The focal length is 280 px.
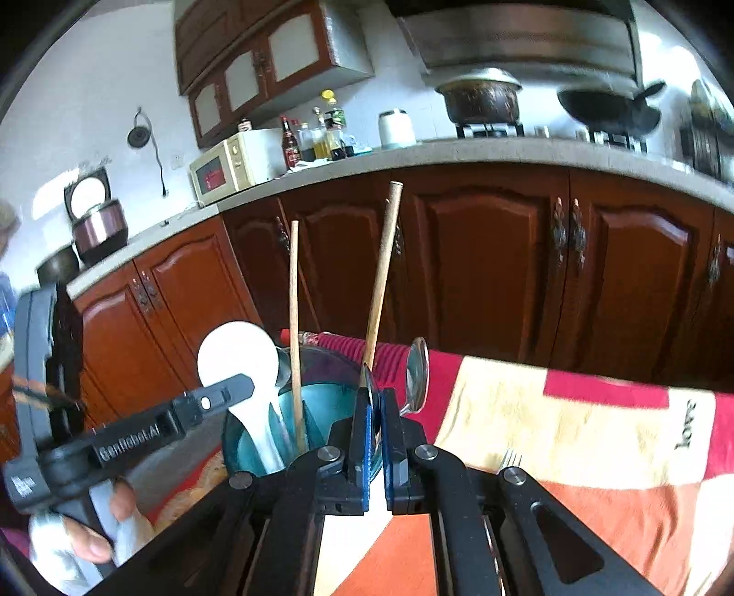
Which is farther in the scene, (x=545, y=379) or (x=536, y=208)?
(x=536, y=208)

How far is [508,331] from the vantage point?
67.2 cm

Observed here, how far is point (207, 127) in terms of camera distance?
1106mm

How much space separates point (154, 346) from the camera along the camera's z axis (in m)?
0.845

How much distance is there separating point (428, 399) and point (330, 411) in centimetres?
11.8

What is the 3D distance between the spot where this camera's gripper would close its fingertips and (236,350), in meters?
0.100

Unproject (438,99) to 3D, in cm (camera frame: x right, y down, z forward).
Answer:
(27.4, -90.4, 83.9)

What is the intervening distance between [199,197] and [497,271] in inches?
60.42

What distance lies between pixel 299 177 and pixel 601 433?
2.792 ft

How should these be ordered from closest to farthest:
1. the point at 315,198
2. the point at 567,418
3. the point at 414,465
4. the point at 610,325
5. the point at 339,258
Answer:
1. the point at 414,465
2. the point at 567,418
3. the point at 610,325
4. the point at 315,198
5. the point at 339,258

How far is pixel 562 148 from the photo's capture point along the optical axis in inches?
14.10

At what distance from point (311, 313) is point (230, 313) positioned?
403mm

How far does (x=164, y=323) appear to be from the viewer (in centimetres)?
87.2

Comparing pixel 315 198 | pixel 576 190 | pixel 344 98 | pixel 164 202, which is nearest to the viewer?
pixel 576 190

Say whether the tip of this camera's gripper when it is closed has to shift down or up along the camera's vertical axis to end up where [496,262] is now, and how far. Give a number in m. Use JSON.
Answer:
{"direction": "up", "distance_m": 0.180}

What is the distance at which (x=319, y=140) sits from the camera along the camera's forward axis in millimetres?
929

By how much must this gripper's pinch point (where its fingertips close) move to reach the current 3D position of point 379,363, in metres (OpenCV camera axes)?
(0.010, 0.009, 0.206)

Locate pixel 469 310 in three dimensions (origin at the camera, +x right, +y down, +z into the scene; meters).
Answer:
(0.257, -0.039, 0.701)

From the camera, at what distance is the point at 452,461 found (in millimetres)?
74

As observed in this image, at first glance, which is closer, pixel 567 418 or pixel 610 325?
pixel 567 418

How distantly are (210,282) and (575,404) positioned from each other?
47.57 inches

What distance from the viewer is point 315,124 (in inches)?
36.73

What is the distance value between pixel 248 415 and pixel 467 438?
0.205 metres

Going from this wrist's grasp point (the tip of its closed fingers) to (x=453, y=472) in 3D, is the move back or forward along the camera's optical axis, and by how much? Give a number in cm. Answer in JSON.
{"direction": "back", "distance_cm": 6.0}

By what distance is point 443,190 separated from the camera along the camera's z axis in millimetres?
560

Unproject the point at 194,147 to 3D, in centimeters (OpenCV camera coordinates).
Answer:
(-105.1, -107.0, 120.0)

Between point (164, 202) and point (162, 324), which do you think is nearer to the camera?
point (162, 324)
